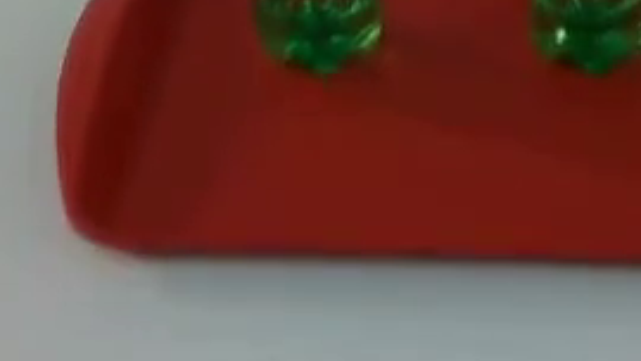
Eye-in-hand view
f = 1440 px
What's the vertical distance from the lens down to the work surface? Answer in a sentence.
The camera is at 44.8 centimetres.
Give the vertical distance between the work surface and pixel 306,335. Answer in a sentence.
Its height is 0.0 centimetres.
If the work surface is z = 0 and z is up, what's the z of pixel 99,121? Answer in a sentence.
It's 2.0 centimetres up.
